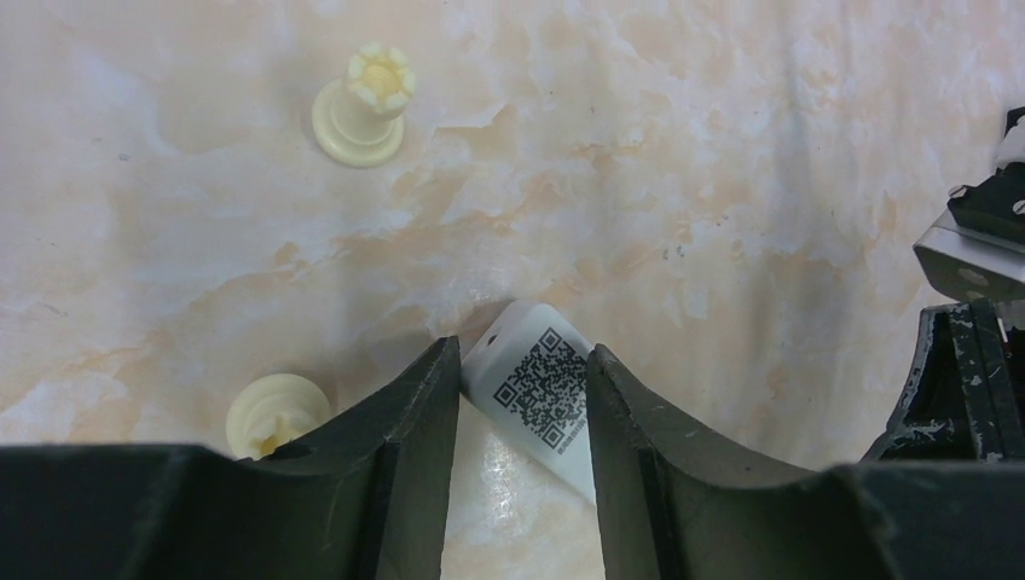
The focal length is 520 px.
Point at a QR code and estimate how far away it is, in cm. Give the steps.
Position in the image: (539, 393)
Endpoints: (526, 425), (582, 358)
Size in the image = √((582 − 526)² + (425 − 358)²) = 87 px
Real size ≈ 2.5 cm
Distance = focal length × real size / size in the image = 520 × 2.5 / 87 = 14.9 cm
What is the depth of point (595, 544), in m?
0.18
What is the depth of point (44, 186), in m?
0.12
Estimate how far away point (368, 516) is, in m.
0.06
